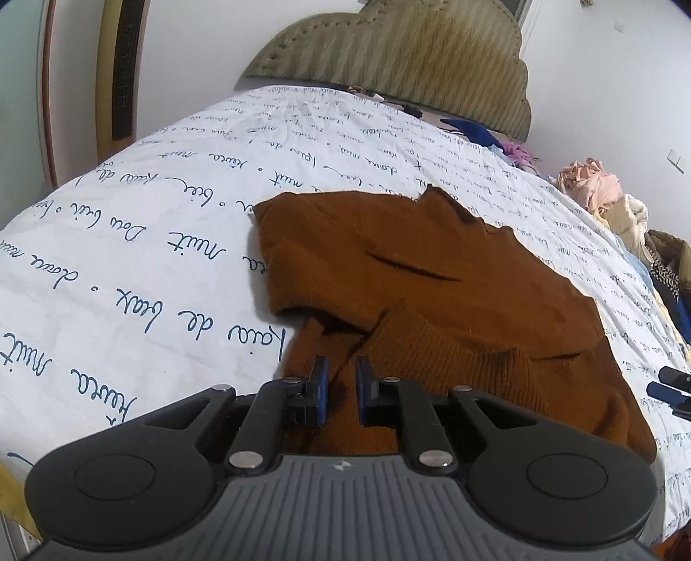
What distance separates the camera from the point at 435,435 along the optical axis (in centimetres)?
6.7

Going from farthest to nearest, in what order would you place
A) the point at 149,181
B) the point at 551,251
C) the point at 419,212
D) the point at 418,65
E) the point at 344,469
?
the point at 418,65
the point at 551,251
the point at 419,212
the point at 149,181
the point at 344,469

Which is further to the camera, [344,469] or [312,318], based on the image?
[312,318]

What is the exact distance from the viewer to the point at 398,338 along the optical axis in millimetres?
205

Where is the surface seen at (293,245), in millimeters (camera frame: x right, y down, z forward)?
(-35, -31, 234)

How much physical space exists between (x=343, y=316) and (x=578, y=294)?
1.289 ft

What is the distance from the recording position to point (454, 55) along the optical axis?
121.3cm

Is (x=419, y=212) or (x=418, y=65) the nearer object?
(x=419, y=212)

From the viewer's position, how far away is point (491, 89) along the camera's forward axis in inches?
58.86

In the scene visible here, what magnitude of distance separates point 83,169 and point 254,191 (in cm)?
103.6

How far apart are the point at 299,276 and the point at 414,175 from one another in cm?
33.6

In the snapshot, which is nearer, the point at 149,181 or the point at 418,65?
the point at 149,181

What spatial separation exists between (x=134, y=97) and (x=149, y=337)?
0.864m

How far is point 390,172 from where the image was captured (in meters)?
0.440

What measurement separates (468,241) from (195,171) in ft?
1.035

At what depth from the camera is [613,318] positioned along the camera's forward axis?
1.284 ft

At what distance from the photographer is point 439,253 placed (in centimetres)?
32.5

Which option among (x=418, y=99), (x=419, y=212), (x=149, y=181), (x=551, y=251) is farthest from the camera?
(x=418, y=99)

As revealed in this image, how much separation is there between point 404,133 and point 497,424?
2.175ft

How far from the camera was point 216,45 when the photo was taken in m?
0.804

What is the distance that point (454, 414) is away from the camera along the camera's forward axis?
8.3cm

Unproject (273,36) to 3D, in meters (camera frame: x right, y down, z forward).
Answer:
(-0.242, -0.889, 0.873)

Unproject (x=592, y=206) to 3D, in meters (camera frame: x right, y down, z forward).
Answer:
(0.933, -0.300, 0.907)
